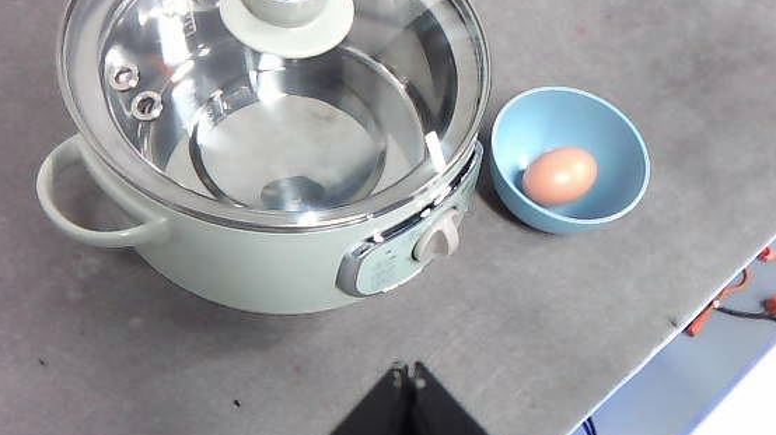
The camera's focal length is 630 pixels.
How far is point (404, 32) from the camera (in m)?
0.431
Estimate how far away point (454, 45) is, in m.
0.396
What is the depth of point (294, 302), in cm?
39.1
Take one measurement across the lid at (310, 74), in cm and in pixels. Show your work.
Actual size ≈ 23.6 cm
Edge pixels: (60, 74), (488, 74)
Apparent size = 488 - 60 = 428 px
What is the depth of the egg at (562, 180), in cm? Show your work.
Actual size ≈ 4.1 cm
Edge pixels: (548, 151), (572, 200)
Apparent size = √((572 - 548)² + (200 - 151)²) = 55 px
Depth = focal length × actual size / apparent size = 630 × 4.1 / 55 = 47.0 cm
